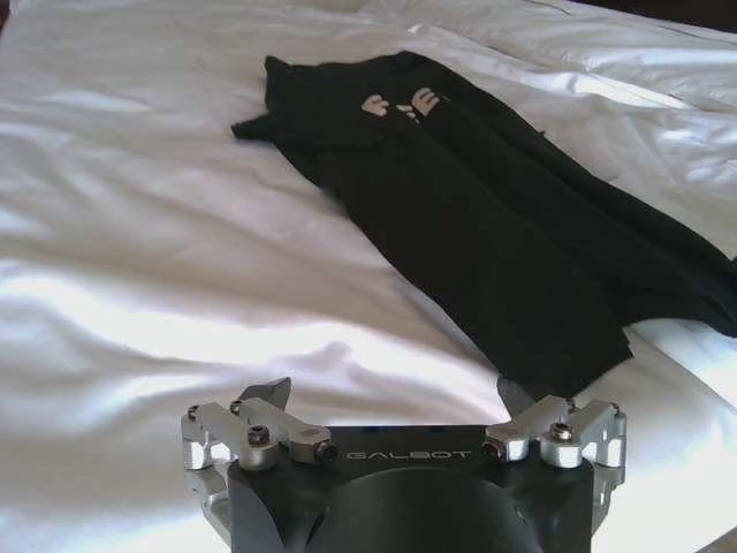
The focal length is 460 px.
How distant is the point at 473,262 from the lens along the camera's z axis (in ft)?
1.113

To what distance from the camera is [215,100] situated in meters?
0.582

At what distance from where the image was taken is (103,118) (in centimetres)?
51.7

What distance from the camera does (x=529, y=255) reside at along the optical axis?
0.339 meters

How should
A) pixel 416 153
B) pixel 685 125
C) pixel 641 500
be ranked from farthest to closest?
1. pixel 685 125
2. pixel 416 153
3. pixel 641 500

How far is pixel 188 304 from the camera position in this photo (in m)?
0.279

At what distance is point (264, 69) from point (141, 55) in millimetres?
211

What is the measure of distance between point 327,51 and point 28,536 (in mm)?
956

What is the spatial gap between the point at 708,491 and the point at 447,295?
7.51 inches

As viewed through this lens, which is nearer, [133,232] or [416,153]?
[133,232]

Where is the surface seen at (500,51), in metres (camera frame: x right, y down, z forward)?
(0.344, -0.616, 1.197)

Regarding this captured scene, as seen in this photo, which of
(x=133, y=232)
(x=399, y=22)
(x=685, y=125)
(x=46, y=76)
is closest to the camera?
(x=133, y=232)

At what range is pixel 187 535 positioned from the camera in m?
0.184

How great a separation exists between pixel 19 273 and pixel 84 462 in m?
0.149

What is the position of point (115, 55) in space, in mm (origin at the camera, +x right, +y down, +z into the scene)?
(-428, -382, 754)

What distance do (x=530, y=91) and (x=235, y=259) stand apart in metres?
0.756

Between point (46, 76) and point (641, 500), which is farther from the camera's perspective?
point (46, 76)

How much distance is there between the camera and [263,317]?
0.906ft

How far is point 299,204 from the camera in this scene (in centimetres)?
38.7

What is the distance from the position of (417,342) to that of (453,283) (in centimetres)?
6.4

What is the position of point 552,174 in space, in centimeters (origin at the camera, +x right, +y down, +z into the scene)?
(19.6, -11.8, 48.9)

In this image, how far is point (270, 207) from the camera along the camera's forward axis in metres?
0.381

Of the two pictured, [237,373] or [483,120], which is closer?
[237,373]
